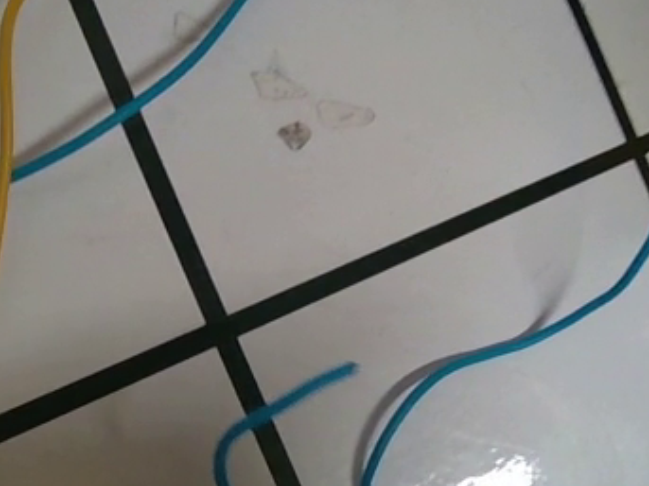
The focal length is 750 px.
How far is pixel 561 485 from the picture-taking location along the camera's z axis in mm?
142

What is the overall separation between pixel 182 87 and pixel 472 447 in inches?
3.24

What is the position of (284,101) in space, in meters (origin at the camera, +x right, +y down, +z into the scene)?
(-0.007, -0.025, 0.135)

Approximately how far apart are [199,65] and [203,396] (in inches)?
2.23

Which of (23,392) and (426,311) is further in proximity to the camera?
(426,311)

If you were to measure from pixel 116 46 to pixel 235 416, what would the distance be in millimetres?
65

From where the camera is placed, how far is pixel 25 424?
4.32 inches

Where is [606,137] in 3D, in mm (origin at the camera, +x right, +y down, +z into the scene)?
(60, -22, 161)

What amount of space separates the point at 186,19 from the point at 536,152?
0.241ft

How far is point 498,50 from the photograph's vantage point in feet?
0.507

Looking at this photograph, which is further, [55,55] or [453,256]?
[453,256]

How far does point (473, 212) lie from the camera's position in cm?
14.5

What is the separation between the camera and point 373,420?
0.130 meters

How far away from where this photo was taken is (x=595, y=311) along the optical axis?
152mm

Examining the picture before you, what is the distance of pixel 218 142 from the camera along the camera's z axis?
0.423 ft

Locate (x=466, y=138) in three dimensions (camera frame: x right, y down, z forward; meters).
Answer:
(0.028, -0.020, 0.148)

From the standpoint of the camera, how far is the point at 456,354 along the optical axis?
0.139 metres

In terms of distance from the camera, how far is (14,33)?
0.392 ft

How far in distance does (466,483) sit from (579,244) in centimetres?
5.4

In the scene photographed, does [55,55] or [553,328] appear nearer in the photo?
[55,55]
